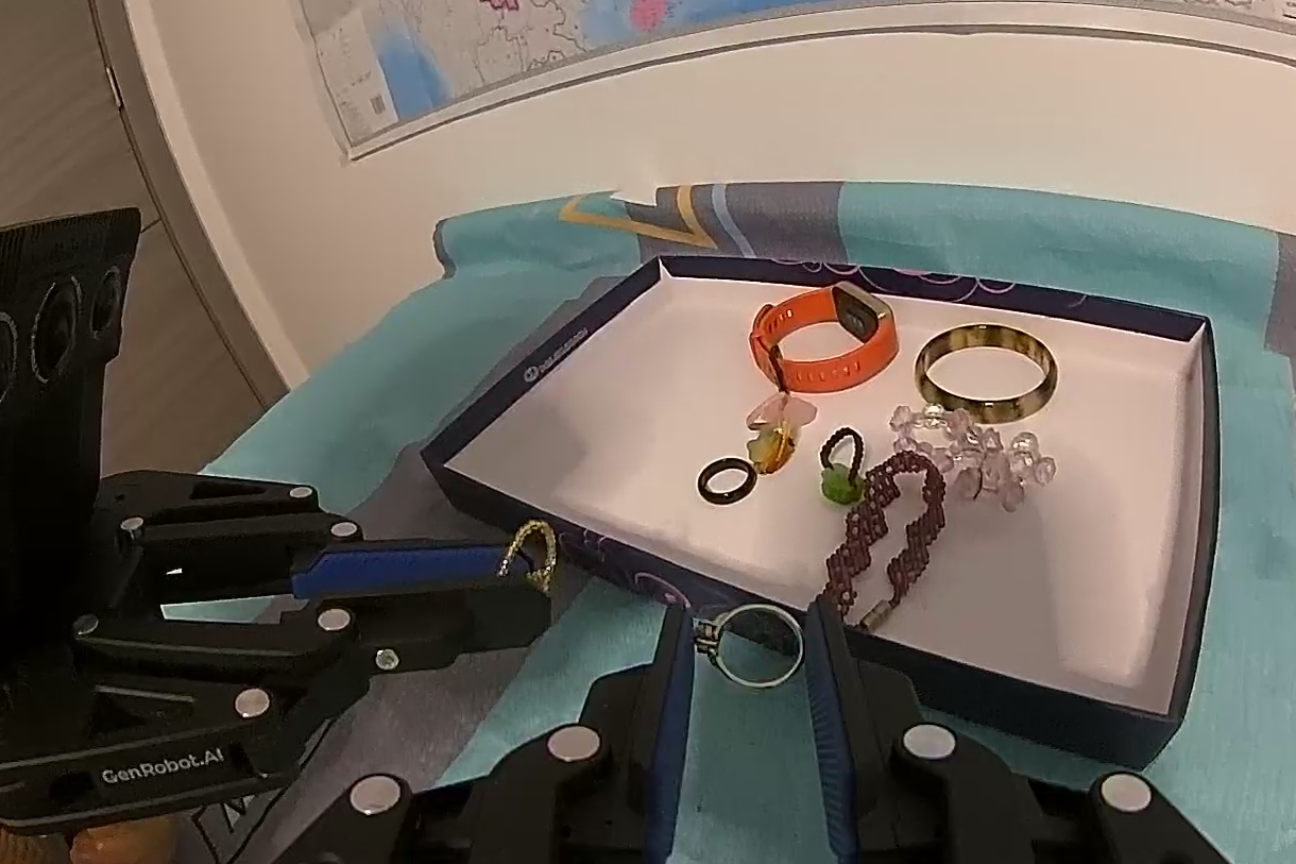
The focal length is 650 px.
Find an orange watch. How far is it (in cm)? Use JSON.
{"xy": [838, 303], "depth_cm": 31.1}
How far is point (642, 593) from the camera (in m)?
0.220
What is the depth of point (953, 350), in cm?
28.8
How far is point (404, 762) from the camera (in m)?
0.187
